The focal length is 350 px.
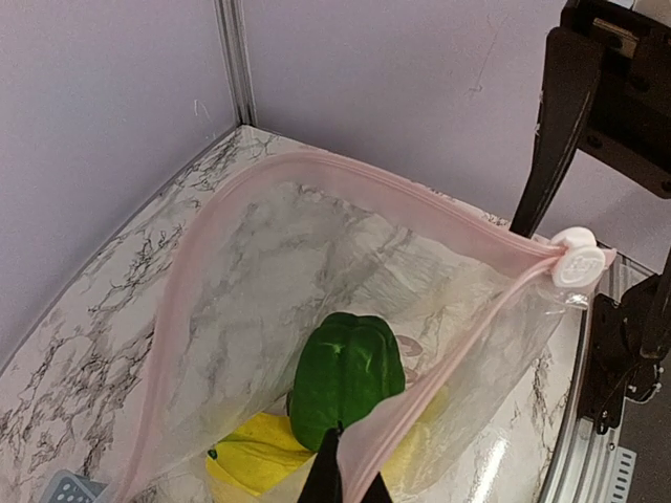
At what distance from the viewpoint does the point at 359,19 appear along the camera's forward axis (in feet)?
1.48

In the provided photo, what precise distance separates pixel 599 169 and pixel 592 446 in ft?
1.28

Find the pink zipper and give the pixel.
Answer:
(346,173)

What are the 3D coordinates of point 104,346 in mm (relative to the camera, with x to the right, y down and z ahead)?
(-321, 119, 395)

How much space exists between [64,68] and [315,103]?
431mm

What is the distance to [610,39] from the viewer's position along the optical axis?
0.266 feet

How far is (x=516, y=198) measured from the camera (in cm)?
54.5

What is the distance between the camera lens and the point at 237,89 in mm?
641

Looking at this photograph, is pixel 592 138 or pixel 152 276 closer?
pixel 592 138

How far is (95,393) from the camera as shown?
356mm

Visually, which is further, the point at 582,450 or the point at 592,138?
the point at 582,450

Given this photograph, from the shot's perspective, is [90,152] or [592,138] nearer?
[592,138]

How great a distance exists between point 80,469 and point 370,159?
678 mm

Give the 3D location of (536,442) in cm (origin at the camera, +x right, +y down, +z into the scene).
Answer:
(22.6, 21.4, 33.2)

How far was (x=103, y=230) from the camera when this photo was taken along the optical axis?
0.50m

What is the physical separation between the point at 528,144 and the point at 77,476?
0.70 m

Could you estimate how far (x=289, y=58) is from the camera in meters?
0.56

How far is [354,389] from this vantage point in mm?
182
